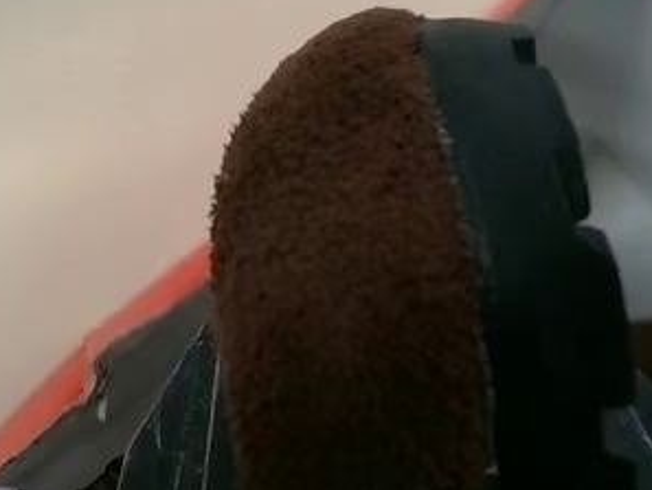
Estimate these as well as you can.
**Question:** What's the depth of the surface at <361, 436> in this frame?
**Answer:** 2.5 inches

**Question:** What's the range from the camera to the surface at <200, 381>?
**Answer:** 3.2 inches

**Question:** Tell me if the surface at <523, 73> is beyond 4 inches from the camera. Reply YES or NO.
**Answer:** NO

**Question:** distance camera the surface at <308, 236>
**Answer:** 2.7 inches

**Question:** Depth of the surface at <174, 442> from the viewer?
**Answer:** 3.0 inches

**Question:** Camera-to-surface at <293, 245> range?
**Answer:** 2.7 inches

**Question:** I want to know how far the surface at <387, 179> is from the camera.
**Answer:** 2.6 inches

